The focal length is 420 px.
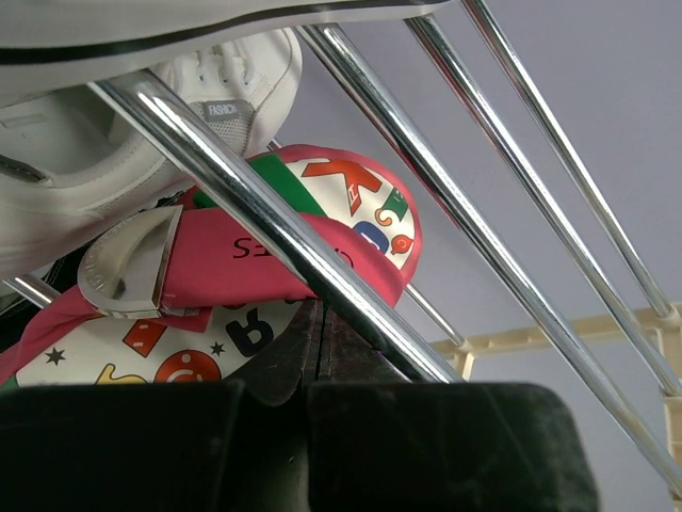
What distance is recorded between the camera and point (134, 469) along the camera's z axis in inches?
1.18

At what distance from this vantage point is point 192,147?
0.265ft

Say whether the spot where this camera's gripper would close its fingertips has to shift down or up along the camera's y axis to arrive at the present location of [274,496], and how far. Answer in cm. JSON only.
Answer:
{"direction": "down", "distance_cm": 1.7}

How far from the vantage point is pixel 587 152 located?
322 mm

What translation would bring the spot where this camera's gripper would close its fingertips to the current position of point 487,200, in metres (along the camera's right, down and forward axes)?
(0.140, -0.074, 0.238)

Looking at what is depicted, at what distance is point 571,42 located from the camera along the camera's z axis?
28.5 cm

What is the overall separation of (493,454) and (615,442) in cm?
60.6

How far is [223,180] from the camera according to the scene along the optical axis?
3.33 inches

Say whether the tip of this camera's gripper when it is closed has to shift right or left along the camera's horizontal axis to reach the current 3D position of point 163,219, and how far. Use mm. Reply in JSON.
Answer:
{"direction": "left", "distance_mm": 55}

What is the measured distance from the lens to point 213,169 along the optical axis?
0.083 m

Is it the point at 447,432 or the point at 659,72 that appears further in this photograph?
the point at 659,72

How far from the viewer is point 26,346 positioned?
0.128m

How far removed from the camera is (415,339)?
110 mm

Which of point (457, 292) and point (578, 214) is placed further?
point (457, 292)

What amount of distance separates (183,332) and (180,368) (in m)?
0.012

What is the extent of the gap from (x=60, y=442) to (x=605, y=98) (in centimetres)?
36.2

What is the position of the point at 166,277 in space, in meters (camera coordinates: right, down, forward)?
(-0.055, 0.005, 0.128)

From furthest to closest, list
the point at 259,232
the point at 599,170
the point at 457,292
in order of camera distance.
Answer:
1. the point at 457,292
2. the point at 599,170
3. the point at 259,232

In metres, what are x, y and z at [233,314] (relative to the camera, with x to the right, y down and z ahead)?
(-0.036, 0.017, 0.138)

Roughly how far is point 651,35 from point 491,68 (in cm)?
9.7

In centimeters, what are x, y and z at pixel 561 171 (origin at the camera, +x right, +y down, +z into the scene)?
(17.8, -7.5, 34.0)

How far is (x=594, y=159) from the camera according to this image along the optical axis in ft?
1.062

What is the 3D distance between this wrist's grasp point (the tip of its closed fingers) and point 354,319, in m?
0.046

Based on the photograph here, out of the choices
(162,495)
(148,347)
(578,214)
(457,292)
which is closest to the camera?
(162,495)

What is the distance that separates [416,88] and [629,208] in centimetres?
19.9

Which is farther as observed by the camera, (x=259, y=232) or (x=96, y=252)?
(x=96, y=252)
